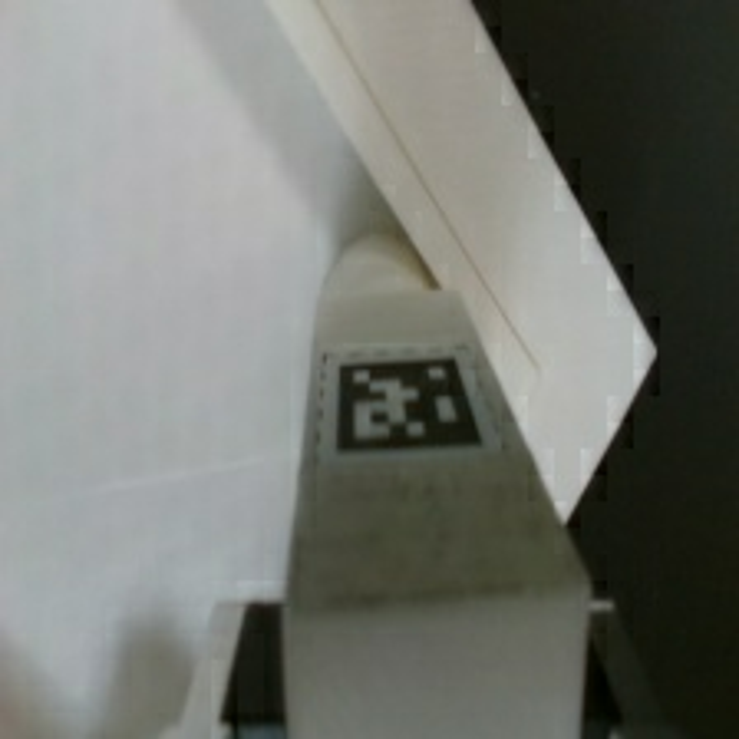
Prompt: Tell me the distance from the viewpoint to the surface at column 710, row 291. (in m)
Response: 0.152

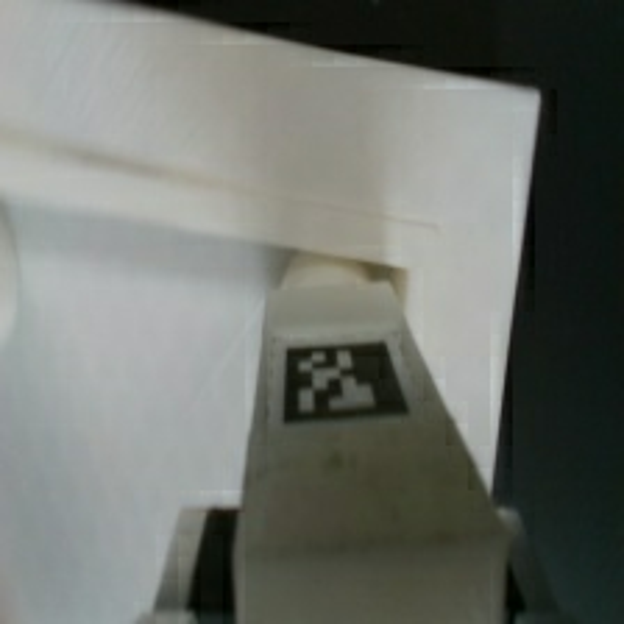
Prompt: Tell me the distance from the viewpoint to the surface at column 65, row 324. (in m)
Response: 0.142

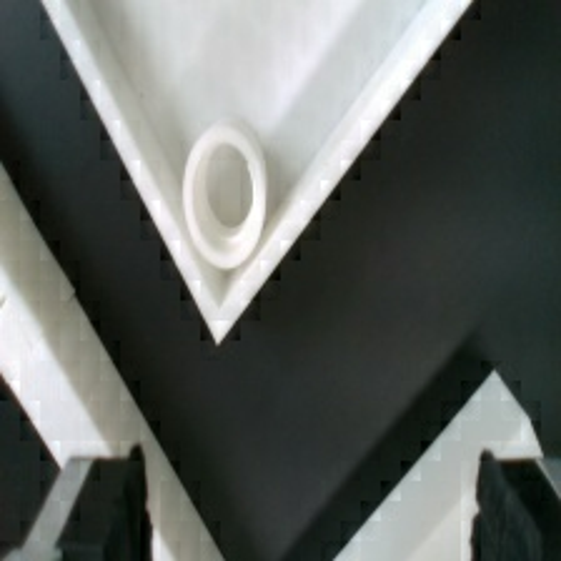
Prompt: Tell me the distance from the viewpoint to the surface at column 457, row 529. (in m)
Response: 0.215

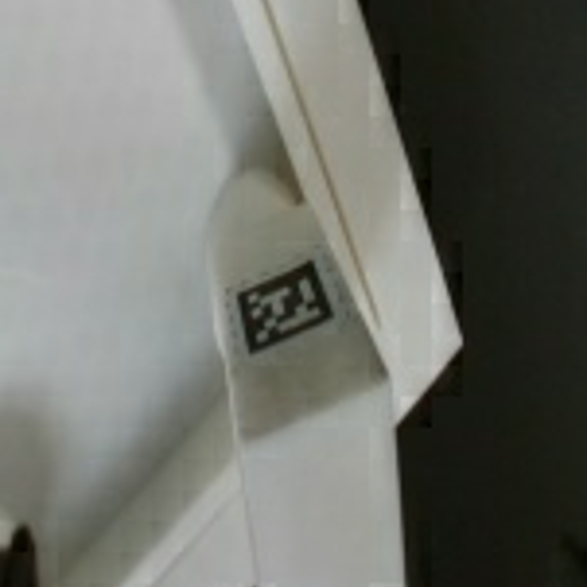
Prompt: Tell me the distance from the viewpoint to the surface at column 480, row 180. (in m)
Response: 0.221

